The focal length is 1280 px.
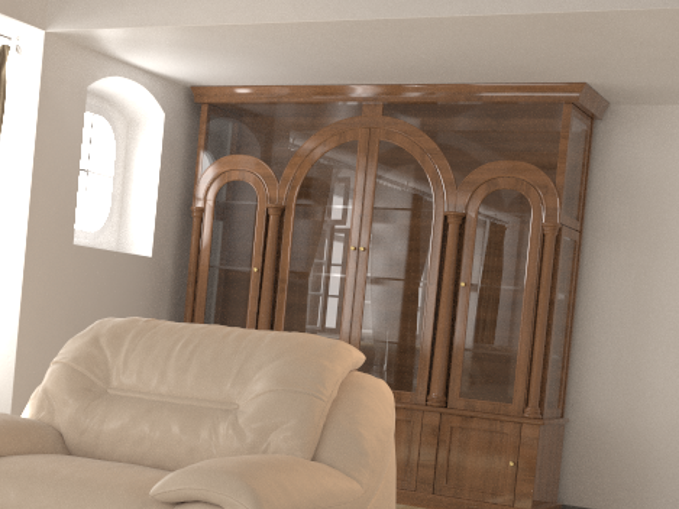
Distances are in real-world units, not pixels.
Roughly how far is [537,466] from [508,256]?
1.12 meters

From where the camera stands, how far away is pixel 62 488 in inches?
129

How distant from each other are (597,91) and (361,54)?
136 cm

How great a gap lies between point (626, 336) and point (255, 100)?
2496 mm

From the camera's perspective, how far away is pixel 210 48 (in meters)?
6.68

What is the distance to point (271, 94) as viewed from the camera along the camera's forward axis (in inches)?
298

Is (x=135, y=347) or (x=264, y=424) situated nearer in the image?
(x=264, y=424)

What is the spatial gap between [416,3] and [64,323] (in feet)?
8.39

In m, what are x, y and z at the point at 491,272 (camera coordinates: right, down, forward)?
(0.80, 0.10, 7.00)

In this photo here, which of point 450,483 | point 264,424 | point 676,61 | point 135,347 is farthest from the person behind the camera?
point 450,483

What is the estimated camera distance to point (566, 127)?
691 cm

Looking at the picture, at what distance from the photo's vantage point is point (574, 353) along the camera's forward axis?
734 centimetres

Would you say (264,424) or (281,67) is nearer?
(264,424)

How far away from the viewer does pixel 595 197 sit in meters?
7.38

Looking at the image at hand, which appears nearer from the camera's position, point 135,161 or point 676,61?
point 676,61

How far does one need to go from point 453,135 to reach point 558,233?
79 cm

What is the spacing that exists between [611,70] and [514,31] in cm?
86

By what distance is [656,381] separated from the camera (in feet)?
23.5

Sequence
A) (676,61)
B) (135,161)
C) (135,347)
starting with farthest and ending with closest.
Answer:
(135,161) > (676,61) > (135,347)

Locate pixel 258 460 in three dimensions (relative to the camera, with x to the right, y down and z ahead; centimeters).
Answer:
(-21, 53, 328)

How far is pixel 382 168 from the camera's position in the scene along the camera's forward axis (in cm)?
730

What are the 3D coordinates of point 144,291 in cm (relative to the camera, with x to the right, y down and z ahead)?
(-116, 22, 754)

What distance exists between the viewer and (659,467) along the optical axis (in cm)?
710
